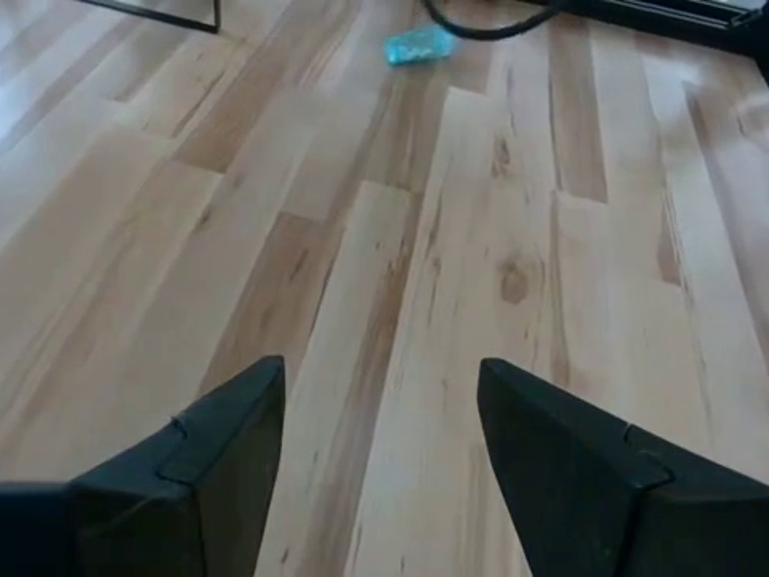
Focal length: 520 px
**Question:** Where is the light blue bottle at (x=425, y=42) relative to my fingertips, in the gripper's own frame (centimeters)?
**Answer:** right 5.9 cm, up 10.7 cm and forward 40.6 cm

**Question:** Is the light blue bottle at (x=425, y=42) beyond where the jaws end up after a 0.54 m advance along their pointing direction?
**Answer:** no

